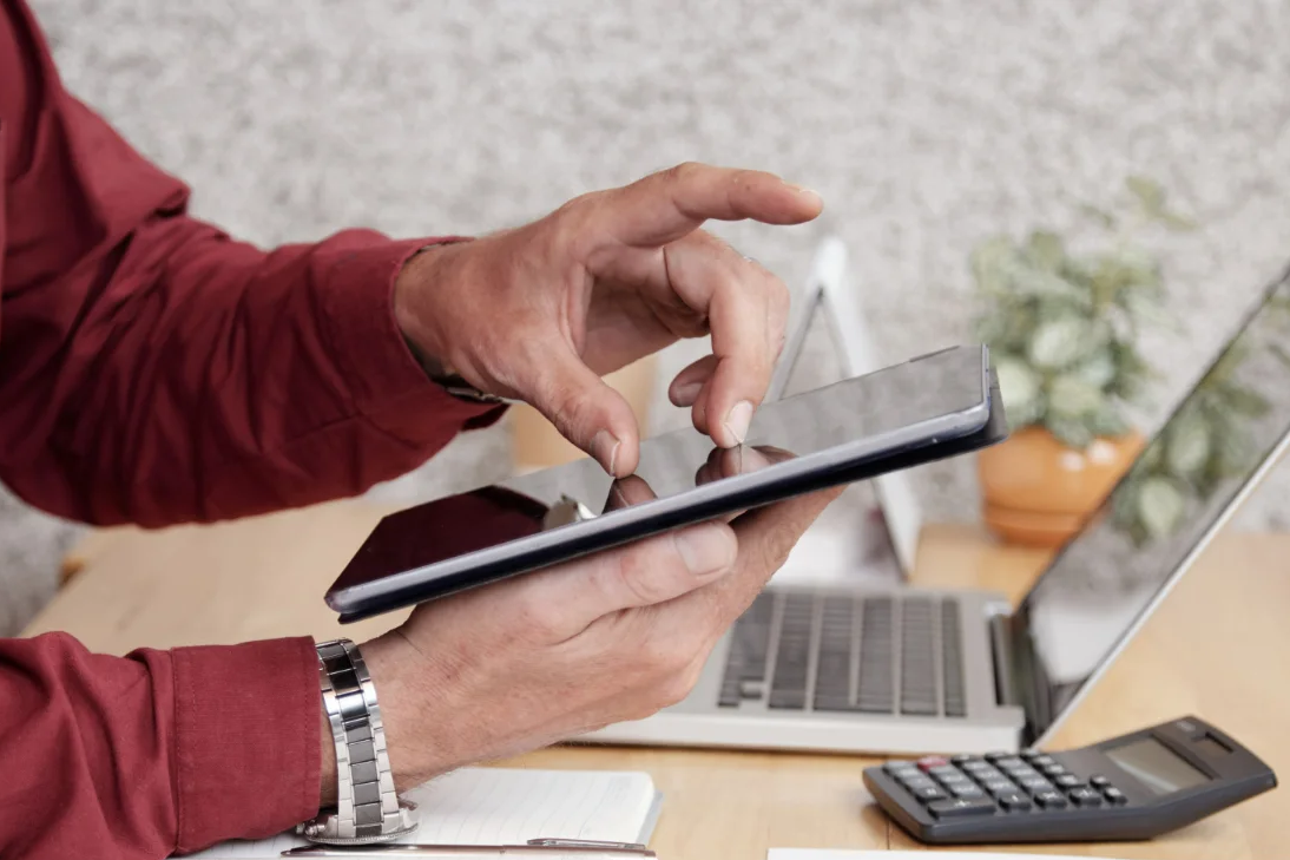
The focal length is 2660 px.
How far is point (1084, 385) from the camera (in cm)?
151.0
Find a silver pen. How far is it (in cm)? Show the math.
Position in the image: (501, 849)
Edge pixels: (285, 849), (653, 853)
Apparent size = sqrt((653 - 285)^2 + (853 - 849)^2) = 368 px
Physical size ≈ 13.6 cm
Depth = focal length * physical size / apparent size = 2660 * 13.6 / 368 = 98.3 cm
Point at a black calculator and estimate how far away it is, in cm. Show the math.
Position in the image: (1074, 787)
Edge pixels: (880, 805), (1272, 773)
Apparent size = sqrt((1272 - 880)^2 + (805 - 773)^2) = 393 px
Physical size ≈ 15.4 cm
Depth = focal length * physical size / apparent size = 2660 * 15.4 / 393 = 104.2 cm
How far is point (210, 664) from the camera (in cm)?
96.2
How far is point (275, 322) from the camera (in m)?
1.24
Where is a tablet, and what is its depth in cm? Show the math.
Position in the image: (680, 484)
Edge pixels: (330, 589), (993, 388)
Apparent size = sqrt((993 - 330)^2 + (589 - 388)^2) = 693 px
Physical size ≈ 23.9 cm
Depth = focal length * physical size / apparent size = 2660 * 23.9 / 693 = 91.7 cm
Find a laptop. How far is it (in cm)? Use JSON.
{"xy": [1060, 616], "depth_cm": 124.7}
